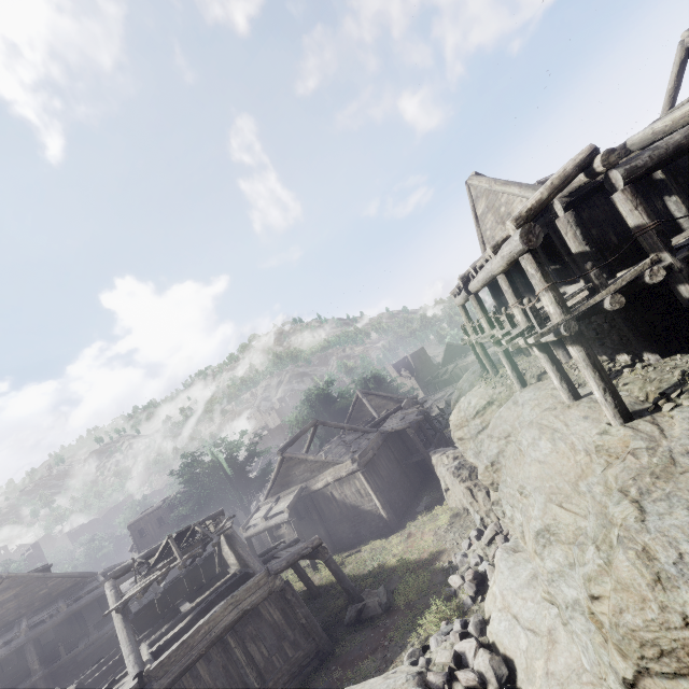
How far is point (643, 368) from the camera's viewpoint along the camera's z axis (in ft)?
30.1

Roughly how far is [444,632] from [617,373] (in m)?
9.22

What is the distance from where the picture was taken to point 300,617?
1314 cm

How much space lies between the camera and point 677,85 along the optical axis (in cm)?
1455

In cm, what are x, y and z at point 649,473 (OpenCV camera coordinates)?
(508, 214, 573)

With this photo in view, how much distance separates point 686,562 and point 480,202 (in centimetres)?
1412

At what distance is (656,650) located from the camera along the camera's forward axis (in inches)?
165

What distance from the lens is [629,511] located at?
532 cm

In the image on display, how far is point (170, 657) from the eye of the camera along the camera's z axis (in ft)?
36.6

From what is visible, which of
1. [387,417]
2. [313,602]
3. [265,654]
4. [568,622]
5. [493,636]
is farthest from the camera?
[387,417]

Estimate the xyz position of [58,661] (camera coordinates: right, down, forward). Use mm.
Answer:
(-17268, 19154, 20812)

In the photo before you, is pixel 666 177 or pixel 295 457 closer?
pixel 666 177

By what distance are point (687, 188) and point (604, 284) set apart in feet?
15.1

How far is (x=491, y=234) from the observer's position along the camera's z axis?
52.9 feet

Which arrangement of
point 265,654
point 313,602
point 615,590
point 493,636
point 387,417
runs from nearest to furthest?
point 615,590 < point 493,636 < point 265,654 < point 313,602 < point 387,417

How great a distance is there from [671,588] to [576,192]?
9.54 m

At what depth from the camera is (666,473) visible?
5.55m

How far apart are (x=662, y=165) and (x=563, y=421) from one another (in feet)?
21.2

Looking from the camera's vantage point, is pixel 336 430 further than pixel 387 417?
Yes

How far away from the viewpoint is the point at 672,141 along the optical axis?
7.44m

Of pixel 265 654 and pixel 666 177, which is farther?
pixel 265 654

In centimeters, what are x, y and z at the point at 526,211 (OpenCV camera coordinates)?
(437, -319, 826)

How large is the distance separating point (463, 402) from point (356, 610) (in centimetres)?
1056
